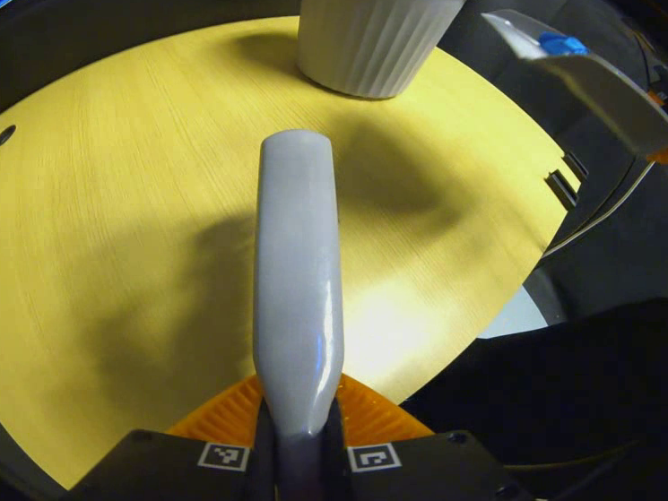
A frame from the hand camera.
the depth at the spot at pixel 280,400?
Approximately 9.5 centimeters.
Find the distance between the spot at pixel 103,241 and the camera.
Approximately 20.0 centimeters.
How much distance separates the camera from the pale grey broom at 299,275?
Approximately 11.1 centimeters.
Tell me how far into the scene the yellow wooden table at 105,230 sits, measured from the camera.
Approximately 20.4 centimeters.
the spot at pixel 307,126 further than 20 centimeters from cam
Yes.
